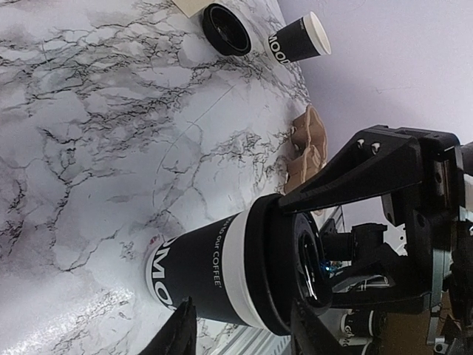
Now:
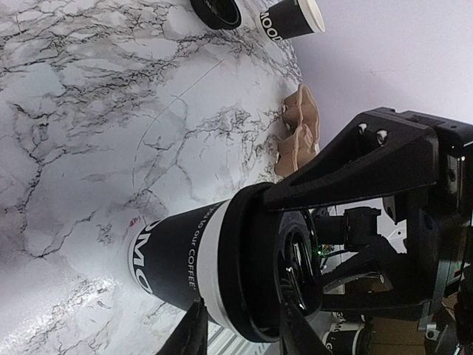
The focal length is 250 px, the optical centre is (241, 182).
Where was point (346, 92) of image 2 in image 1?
[353, 111]
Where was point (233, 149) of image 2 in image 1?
[244, 171]
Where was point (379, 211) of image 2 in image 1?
[385, 226]
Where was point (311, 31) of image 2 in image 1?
[317, 54]
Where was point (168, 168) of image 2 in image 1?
[185, 191]
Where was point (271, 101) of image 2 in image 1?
[280, 123]
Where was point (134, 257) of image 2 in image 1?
[153, 271]
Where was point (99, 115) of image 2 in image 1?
[122, 140]
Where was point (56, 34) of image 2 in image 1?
[80, 63]
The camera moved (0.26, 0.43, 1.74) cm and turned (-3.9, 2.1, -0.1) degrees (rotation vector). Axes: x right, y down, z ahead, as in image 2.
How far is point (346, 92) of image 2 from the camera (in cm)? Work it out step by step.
Match in image 1: (353, 111)
Lens distortion: too large to triangulate
Depth ≈ 59.3 cm
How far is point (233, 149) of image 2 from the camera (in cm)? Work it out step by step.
Match in image 1: (244, 171)
Lens distortion: small
Without the rotation = (244, 171) rotated by (3.9, -2.1, 0.1) degrees = (235, 154)
Disparity in y = 154 − 149 = 5 px, too small to triangulate
Depth ≈ 30.2 cm
